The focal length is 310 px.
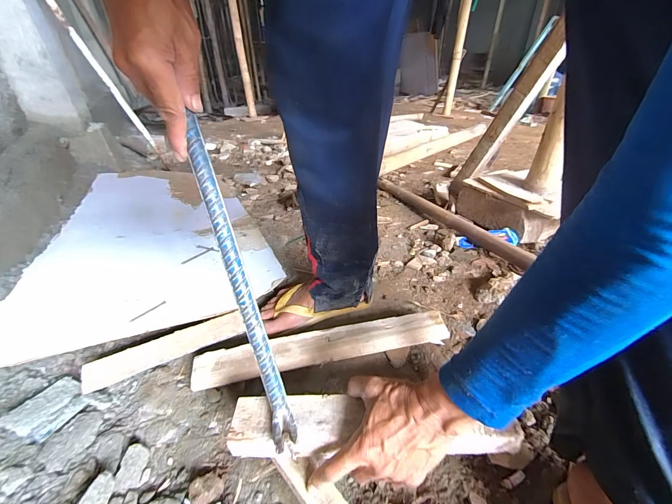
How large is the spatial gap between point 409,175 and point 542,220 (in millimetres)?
683

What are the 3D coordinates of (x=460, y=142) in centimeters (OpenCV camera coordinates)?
(64.9, -57.0, 159.6)

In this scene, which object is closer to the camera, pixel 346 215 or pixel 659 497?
pixel 659 497

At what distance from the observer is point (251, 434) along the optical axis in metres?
0.353

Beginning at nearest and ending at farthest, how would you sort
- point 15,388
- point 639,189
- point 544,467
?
point 639,189 → point 544,467 → point 15,388

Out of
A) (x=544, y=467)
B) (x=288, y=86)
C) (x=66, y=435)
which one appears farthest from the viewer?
(x=66, y=435)

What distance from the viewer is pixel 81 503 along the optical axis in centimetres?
35.0

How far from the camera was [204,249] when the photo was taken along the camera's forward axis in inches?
32.50

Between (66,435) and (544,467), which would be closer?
(544,467)

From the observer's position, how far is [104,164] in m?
1.424

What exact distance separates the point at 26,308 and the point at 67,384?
235 mm

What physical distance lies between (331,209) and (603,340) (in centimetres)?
33.3

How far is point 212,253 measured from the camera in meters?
0.799

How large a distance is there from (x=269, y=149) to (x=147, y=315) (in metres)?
1.494

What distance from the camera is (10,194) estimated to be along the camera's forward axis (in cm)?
82.6

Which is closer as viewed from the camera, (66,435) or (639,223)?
(639,223)

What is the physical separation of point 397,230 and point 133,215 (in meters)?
0.908

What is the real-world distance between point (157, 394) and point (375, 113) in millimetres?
538

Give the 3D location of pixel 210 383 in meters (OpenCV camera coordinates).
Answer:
(-0.201, 0.211, 0.491)

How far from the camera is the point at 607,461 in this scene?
0.933ft

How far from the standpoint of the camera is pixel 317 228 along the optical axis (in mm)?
487

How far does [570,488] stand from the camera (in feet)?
1.111

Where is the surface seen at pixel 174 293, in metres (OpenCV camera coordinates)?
(-0.344, 0.090, 0.654)
